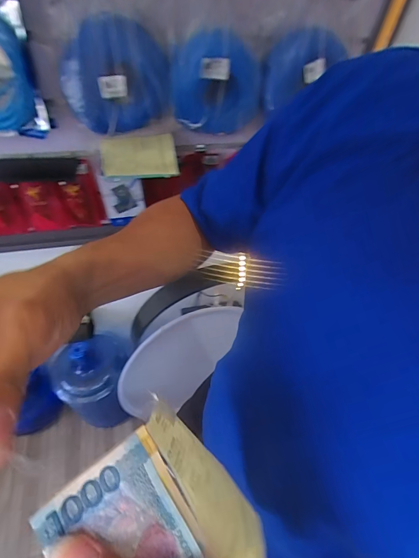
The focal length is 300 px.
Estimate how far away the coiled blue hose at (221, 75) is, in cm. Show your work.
Opposite edges: (216, 28), (216, 134)
Real size ≈ 20.5 cm
Size in pixels = 134 − 28 = 106 px
Distance = focal length × real size / size in pixels = 300 × 20.5 / 106 = 58.0 cm
